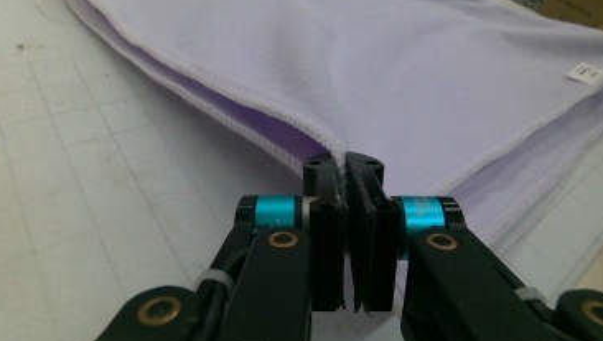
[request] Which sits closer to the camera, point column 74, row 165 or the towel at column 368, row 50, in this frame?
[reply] point column 74, row 165
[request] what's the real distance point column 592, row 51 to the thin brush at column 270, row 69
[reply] thin brush not found
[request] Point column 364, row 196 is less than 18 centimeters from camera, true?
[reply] yep
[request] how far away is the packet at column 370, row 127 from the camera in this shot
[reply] no packet in this image
